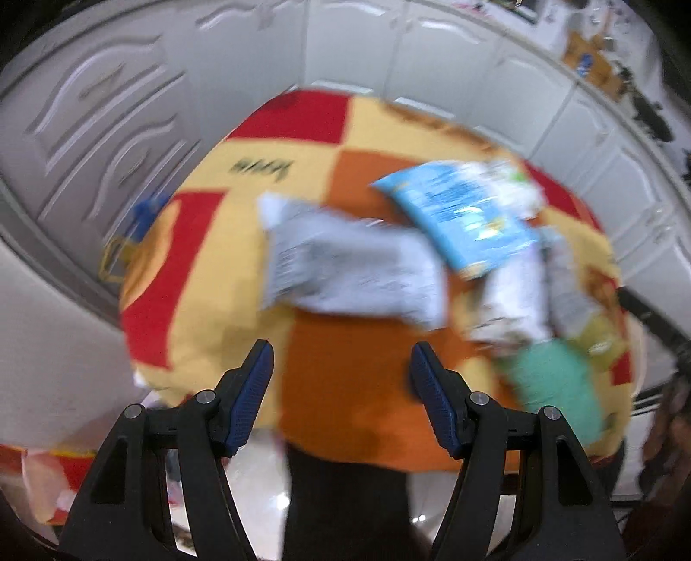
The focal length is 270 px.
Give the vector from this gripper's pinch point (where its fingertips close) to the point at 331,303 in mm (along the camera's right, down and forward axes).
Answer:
(-6, -23, 23)

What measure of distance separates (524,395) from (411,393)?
0.255 feet

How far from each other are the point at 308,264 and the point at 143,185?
1.796 feet

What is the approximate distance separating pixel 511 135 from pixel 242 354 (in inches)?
64.19

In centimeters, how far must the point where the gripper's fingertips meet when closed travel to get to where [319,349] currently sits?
2.9

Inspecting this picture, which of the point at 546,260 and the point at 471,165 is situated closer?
the point at 546,260

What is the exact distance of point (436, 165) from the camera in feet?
0.660

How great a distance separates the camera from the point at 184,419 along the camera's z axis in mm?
61

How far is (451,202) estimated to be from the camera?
0.186 m

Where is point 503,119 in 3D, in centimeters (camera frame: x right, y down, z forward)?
(86.4, -87.1, 103.3)

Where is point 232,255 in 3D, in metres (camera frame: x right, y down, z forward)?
(-0.078, -0.019, 0.178)

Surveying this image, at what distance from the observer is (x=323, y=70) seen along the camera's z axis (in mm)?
1061

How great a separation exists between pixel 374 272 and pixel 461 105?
1418mm

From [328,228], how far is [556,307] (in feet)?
0.536

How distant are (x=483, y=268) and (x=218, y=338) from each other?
18.3 cm

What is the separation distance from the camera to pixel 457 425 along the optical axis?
66 millimetres

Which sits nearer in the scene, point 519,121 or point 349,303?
point 349,303

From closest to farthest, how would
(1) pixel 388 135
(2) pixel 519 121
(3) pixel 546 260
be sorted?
(3) pixel 546 260
(1) pixel 388 135
(2) pixel 519 121

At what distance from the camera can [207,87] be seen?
1.644ft

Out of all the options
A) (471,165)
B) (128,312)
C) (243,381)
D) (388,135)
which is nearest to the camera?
(243,381)

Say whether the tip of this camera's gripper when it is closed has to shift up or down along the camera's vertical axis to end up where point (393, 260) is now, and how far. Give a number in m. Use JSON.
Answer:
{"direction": "up", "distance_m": 0.048}

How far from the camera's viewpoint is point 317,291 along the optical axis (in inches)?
5.79

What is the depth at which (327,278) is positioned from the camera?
0.480 ft

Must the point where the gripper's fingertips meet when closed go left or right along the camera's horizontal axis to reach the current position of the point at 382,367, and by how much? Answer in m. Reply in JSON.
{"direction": "right", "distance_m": 0.025}

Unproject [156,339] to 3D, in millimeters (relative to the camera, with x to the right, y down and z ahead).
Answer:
(-123, 38, 143)

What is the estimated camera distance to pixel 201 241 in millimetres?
180

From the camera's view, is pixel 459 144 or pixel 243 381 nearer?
pixel 243 381
